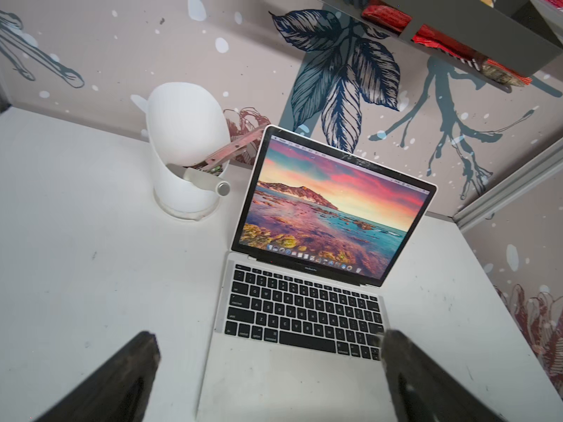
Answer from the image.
Camera-wise, point 144,134 or point 128,165, which is closer? Point 128,165 is nearer the lens.
depth of the white container seen at 185,145 Roughly 38.0 centimetres from the viewpoint.
The white container seen at 185,145 to the laptop seen at 303,311, how far? Best guess: 31.7 centimetres.
Work out how far the laptop seen at 303,311 is from the camera's viewpoint. Roughly 39.1 centimetres from the viewpoint.
How far away from the viewer does point 365,134 sit? Close to 55.8 centimetres.
Looking at this photo, what's the depth of point 526,391? Maybe 46.9 centimetres.
